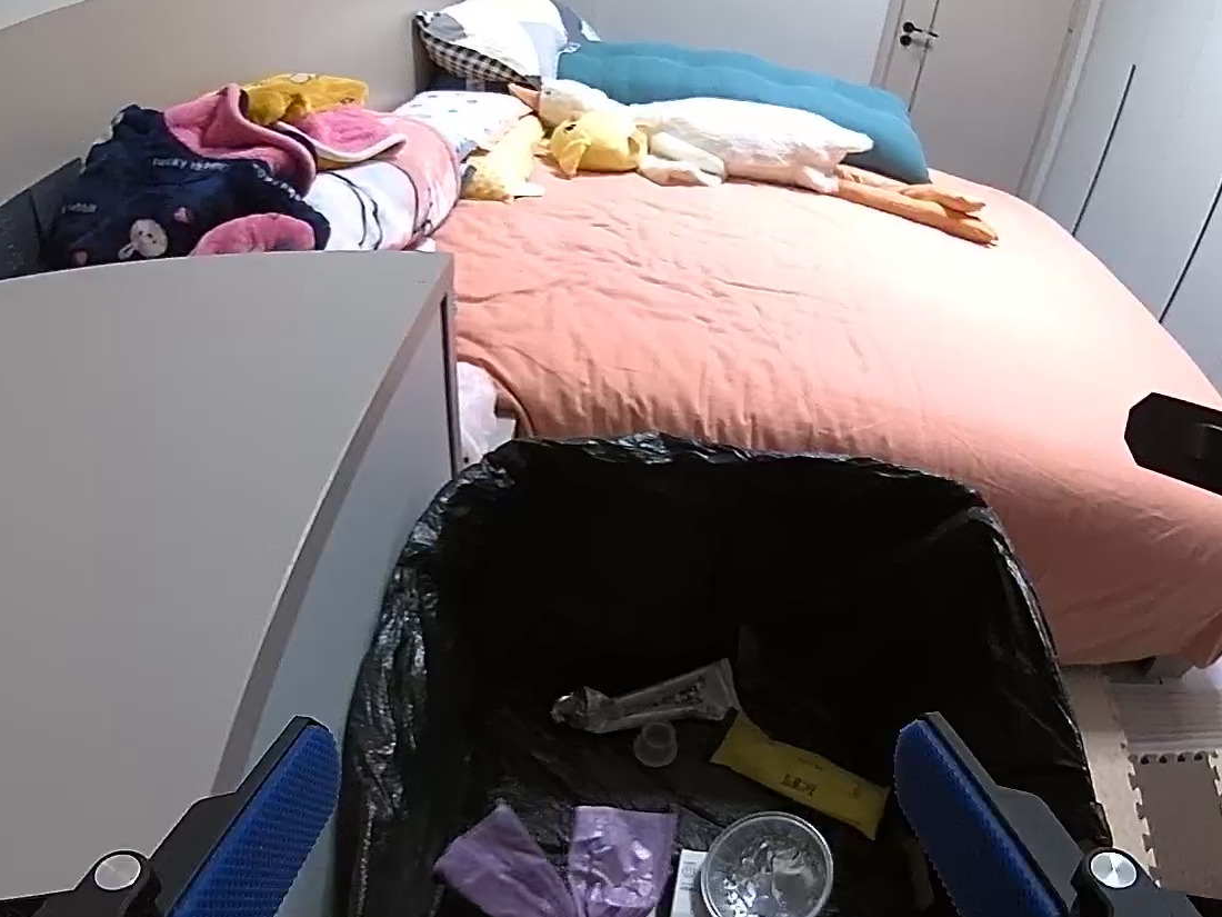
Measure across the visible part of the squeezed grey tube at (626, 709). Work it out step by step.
True span ~ 13.4 cm
Endpoints: (563, 723), (733, 688)
Apparent span = sqrt((733 - 563)**2 + (723 - 688)**2) = 174 px
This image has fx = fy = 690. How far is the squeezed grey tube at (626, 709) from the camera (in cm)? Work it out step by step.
Depth = focal length * true span / apparent span = 690 * 13.4 / 174 = 53.1 cm
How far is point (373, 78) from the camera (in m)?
1.18
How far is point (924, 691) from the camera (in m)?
0.41
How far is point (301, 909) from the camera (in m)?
0.22
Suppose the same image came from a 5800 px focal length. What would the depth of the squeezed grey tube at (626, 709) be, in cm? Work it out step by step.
Depth = focal length * true span / apparent span = 5800 * 13.4 / 174 = 446.7 cm
